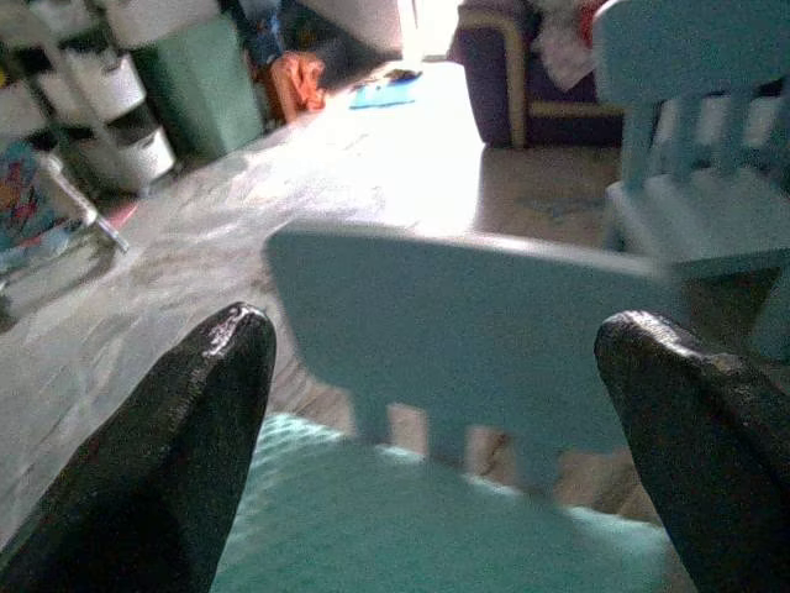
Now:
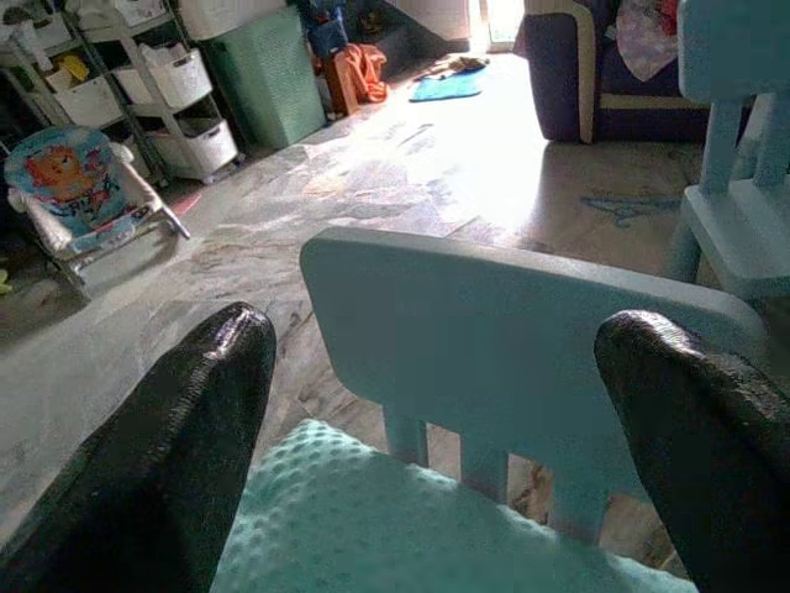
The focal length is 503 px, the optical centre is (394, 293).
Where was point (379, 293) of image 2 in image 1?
[344, 281]
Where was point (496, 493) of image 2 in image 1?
[460, 462]
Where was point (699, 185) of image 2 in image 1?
[620, 182]
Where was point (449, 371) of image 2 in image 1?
[413, 350]
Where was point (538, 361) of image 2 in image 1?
[494, 333]
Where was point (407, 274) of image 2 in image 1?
[371, 261]
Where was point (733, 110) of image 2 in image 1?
[646, 114]
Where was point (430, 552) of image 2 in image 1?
[403, 519]
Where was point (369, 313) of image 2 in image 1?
[335, 301]
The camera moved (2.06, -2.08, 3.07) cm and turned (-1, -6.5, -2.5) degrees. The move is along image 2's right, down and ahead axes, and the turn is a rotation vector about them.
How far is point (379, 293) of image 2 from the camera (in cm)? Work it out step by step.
Match in image 1: (344, 281)
Lens distortion: small
Without the rotation = (344, 281) rotated by (1, 6.5, 2.5) degrees = (402, 271)
Shift in x = 402 - 379 = 23 px
Pixels from centre = 402 - 394 = 8 px
Depth = (focal length * move right - pixels from centre * move ahead) / shift = (503 * 2.06 - 8 * 3.07) / 23 = (1036.18 - 24.56) / 23 = 1011.62 / 23 = 44.0 cm
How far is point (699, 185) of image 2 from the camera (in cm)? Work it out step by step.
Match in image 1: (620, 182)
Lens distortion: small
Without the rotation = (620, 182) rotated by (1, 6.5, 2.5) degrees = (699, 178)
Shift in y = 178 - 185 = -7 px, too small to triangulate
Estimated depth ~ 99.9 cm
